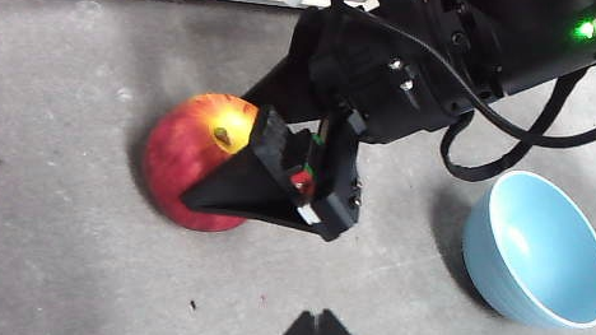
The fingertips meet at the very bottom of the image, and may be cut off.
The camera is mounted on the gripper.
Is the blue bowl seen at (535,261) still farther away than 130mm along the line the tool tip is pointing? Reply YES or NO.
YES.
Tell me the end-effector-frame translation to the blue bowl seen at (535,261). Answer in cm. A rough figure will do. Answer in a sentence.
In the tool frame, the offset from the fingertips to the blue bowl seen at (535,261) is 18cm right, 15cm down and 32cm forward.
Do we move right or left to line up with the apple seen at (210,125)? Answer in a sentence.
To center on the apple seen at (210,125), the arm must translate left.
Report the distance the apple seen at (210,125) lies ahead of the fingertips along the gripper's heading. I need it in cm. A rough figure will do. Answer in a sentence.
Moving straight along its axis, the tool tip reaches the level of the apple seen at (210,125) after 19cm.
